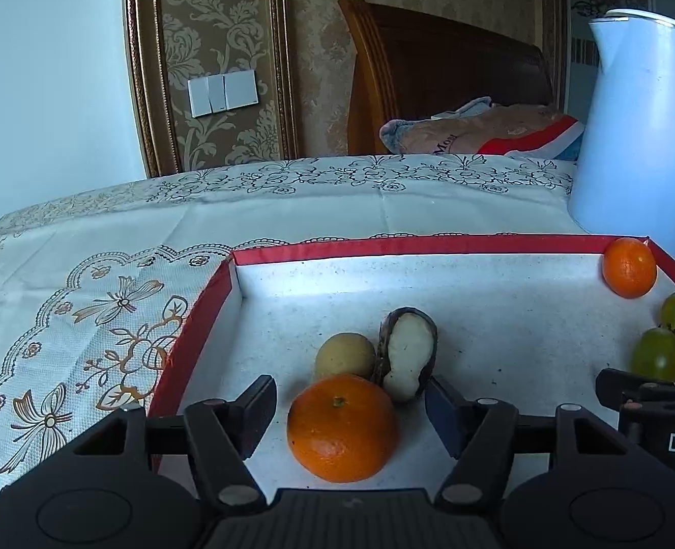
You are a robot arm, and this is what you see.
<question>Find how much deeper the dark carved wooden headboard at pixel (436, 70) is than the mandarin at pixel (342, 429) in this image. Round it.</question>
<answer>Close to 106cm.</answer>
<question>Please report the distance between the lens and the spot at pixel (430, 45). Round it.</question>
<answer>115cm from the camera.</answer>
<question>I'm checking: the spot at pixel (272, 8) further than 50cm from the camera?</question>
<answer>yes</answer>
<question>What distance separates the spot at pixel (575, 128) from the camera? Round it.</question>
<answer>139cm.</answer>
<question>checking depth order, the spot at pixel (62, 272) or the spot at pixel (544, 92) nearer the camera?</question>
<answer>The spot at pixel (62, 272) sits closer.</answer>
<question>Which one is less deep in the scene, the spot at pixel (61, 147) or the spot at pixel (128, 231)?</question>
<answer>The closer one is the spot at pixel (128, 231).</answer>
<question>How far is the dark carved wooden headboard at pixel (436, 70) to the mandarin at pixel (342, 429)? Round it.</question>
<answer>I get 136cm.</answer>
